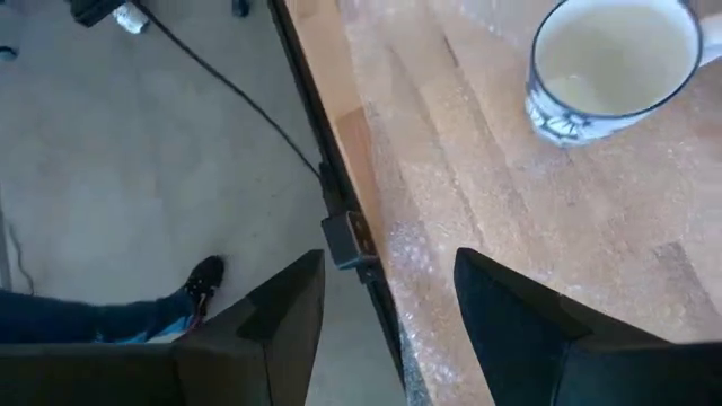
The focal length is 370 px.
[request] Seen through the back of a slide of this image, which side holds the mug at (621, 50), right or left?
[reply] Left.
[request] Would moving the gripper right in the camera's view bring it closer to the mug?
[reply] Yes.
